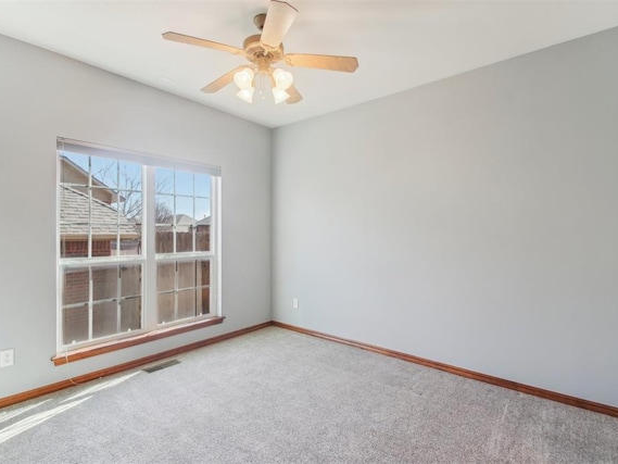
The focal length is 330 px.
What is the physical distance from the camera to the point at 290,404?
7.90 ft

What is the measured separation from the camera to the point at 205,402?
2.41 m

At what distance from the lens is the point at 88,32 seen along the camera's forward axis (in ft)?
7.52

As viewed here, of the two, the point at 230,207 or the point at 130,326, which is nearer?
the point at 130,326

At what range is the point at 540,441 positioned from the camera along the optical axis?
2.03 m

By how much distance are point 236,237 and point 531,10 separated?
3267 millimetres

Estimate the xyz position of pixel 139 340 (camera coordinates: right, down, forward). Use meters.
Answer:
(-1.58, 1.01, 3.06)

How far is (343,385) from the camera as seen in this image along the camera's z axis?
108 inches

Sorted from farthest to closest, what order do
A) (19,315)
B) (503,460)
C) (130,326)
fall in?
(130,326) → (19,315) → (503,460)

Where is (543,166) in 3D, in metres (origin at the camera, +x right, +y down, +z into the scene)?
(1.77, -0.49, 2.58)

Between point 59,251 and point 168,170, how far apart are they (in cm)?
124

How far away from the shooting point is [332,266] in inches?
151

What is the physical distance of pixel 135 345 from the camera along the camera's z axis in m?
3.03

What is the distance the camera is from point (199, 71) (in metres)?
2.84

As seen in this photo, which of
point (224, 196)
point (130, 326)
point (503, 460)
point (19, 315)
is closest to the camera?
point (503, 460)

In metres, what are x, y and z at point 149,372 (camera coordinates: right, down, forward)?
(-1.41, 1.24, 2.91)

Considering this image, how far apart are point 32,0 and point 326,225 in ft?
9.81

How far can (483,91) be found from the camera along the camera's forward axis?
284cm

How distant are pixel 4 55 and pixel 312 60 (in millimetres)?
2216

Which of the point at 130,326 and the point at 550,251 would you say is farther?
the point at 130,326

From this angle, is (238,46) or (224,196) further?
(224,196)

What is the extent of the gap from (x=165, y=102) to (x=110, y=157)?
2.58 feet

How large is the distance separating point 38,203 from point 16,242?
32cm
